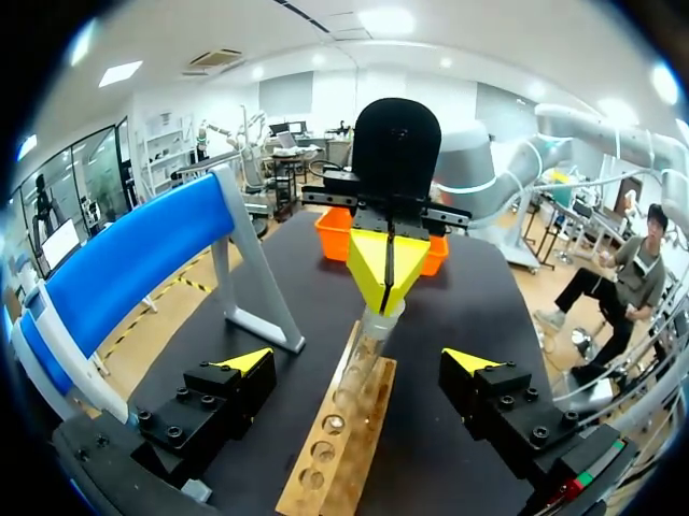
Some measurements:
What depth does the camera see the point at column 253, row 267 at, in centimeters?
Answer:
~25.1 centimeters
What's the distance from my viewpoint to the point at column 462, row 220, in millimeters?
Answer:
~177 millimeters
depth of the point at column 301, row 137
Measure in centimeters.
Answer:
~464.6 centimeters
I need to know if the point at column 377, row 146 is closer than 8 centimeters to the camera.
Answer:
no
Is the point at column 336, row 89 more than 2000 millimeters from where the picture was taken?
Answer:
yes
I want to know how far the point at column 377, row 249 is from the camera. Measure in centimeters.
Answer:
~12.6 centimeters
